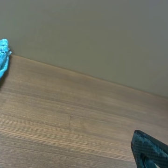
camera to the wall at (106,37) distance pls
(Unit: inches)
22.2 in.

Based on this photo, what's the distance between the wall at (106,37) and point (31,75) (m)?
0.300 m.

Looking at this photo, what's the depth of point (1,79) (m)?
0.397 m.

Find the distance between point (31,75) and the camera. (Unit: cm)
47.6 cm.

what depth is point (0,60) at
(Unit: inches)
16.1 in.

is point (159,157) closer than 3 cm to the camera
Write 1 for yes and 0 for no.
0

